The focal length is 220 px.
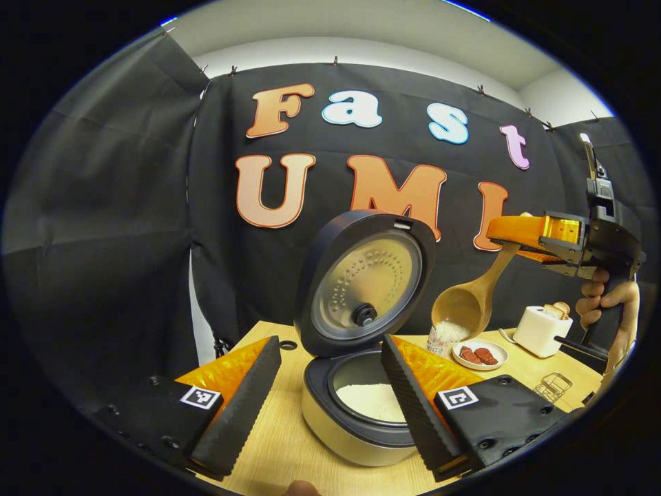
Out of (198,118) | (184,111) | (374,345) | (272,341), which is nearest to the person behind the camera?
(272,341)

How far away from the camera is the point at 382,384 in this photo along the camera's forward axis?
12.47 inches

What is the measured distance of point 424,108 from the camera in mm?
653

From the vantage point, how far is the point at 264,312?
826mm

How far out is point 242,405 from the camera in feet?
0.222

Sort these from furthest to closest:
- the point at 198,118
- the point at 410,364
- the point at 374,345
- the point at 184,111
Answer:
the point at 198,118 → the point at 184,111 → the point at 374,345 → the point at 410,364

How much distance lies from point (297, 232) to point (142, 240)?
0.547m

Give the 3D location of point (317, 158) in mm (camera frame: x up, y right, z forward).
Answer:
(349, -45, 694)

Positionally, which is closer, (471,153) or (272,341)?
(272,341)

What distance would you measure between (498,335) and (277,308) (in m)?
0.912

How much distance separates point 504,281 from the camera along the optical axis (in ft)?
2.242

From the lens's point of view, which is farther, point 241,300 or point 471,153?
point 241,300

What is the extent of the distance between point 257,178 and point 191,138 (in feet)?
1.437

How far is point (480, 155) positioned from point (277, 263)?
36.58 inches

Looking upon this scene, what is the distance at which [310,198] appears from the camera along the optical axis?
71.1cm

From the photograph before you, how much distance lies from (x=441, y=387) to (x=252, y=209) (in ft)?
2.582

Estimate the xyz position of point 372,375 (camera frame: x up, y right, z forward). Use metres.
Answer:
(-0.244, 0.072, 0.311)

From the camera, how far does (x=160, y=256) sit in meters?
0.610

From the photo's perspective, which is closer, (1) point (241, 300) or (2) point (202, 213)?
(2) point (202, 213)

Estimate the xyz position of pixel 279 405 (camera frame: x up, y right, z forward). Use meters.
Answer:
(-0.352, -0.100, 0.320)

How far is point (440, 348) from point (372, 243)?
0.413 m

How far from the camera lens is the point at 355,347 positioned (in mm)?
299

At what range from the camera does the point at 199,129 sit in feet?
2.359
